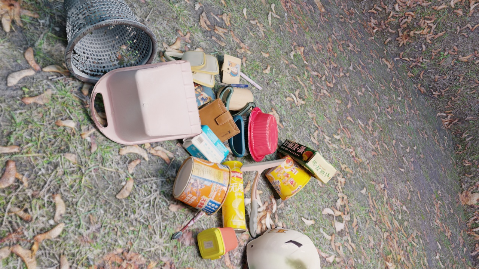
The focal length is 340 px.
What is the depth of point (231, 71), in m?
1.28
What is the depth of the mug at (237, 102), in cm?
121.4
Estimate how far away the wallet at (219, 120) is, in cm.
110.2
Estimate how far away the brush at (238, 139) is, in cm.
115.0
